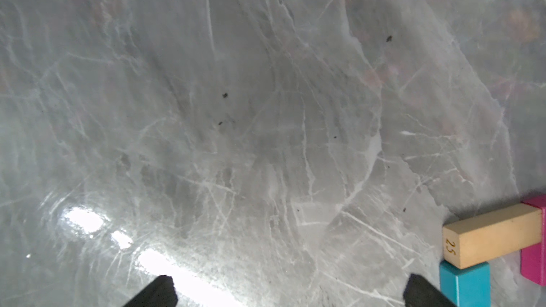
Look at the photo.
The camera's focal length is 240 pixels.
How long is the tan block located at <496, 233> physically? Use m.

around 0.078 m

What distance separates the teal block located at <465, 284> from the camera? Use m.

around 0.168 m

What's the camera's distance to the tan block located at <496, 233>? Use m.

around 0.170 m

